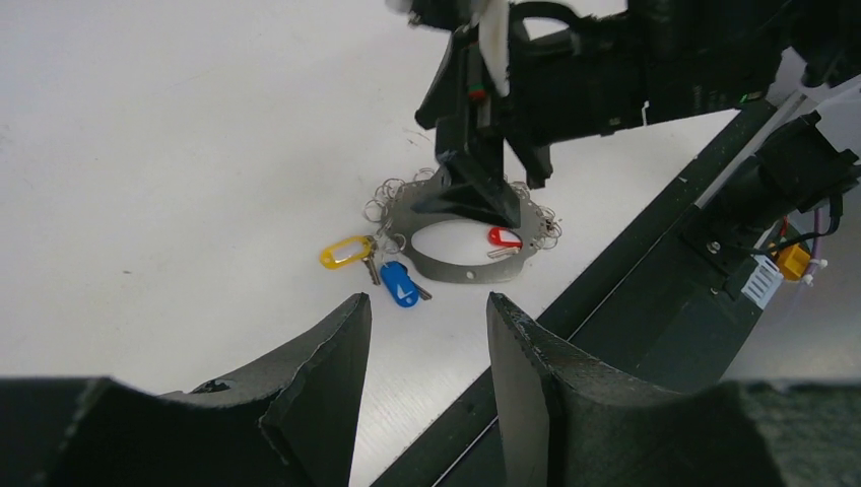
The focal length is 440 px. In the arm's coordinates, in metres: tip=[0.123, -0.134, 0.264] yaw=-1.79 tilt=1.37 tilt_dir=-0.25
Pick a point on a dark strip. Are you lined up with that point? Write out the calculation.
Dark strip: at (435, 450)
Going straight down, the gripper lands at: (383, 408)
Offset right in the image ≈ 0.044 m
Offset up in the image ≈ -0.031 m
Image right, in the arm's axes = (cos(yaw), sin(yaw)) = (cos(-1.79), sin(-1.79)) = (-0.217, -0.976)
Image up, in the arm's axes = (-sin(yaw), cos(yaw)) = (0.976, -0.217)
Move = offset right · image right + offset up · image up = 0.044 · (-0.217, -0.976) + (-0.031) · (0.976, -0.217) = (-0.040, -0.036) m
Target = tip + move = (0.123, -0.134) + (-0.040, -0.036) = (0.083, -0.170) m
Length of the move = √((-0.040)² + (-0.036)²) = 0.054 m
Lined up (within 0.02 m)? 0.054 ≥ 0.02, so no
